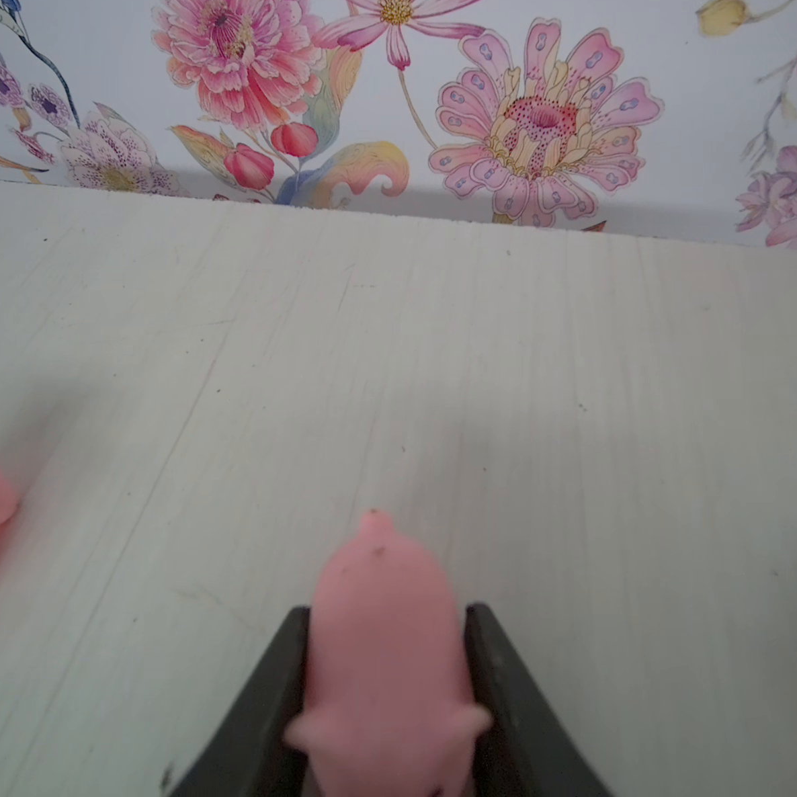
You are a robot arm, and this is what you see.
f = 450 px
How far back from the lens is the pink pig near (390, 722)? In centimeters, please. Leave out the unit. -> 6.8
